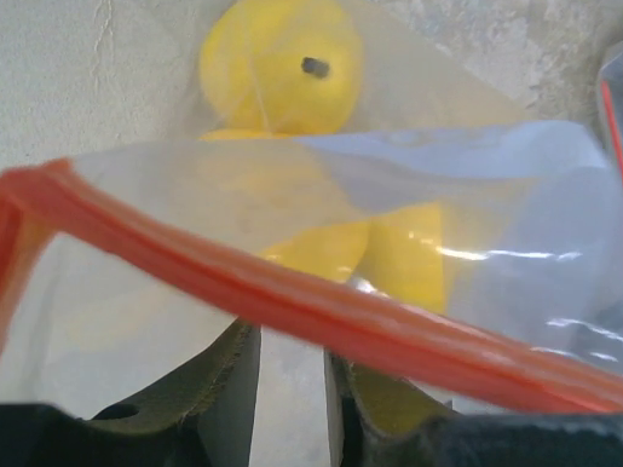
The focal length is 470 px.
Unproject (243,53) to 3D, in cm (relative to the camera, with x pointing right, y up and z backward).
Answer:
(-3.3, 8.7, -22.8)

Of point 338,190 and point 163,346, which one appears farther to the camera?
point 338,190

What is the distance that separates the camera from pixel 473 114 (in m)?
0.321

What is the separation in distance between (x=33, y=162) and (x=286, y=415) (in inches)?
8.40

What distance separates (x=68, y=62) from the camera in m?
0.210

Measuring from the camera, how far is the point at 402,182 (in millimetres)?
303

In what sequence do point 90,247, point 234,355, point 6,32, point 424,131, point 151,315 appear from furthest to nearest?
1. point 424,131
2. point 151,315
3. point 90,247
4. point 6,32
5. point 234,355

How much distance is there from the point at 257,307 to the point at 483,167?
0.232 meters

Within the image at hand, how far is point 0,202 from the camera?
0.211 m

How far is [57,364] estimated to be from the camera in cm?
23.8

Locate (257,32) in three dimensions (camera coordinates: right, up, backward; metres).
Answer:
(-0.026, 0.097, -0.228)

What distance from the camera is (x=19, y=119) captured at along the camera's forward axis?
0.207 m

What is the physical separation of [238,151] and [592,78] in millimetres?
293

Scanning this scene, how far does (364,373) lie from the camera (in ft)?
0.302

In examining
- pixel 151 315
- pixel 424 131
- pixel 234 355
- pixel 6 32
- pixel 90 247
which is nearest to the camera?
pixel 234 355

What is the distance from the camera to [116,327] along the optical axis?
0.246 m

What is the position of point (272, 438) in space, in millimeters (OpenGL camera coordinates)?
(-26, -138, -313)

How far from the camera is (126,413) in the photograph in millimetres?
72

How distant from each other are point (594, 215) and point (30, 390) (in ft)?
1.257

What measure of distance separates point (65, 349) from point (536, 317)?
0.309 metres

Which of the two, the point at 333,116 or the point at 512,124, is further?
the point at 512,124

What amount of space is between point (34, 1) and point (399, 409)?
0.724 ft

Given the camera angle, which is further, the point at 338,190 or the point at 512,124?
the point at 512,124
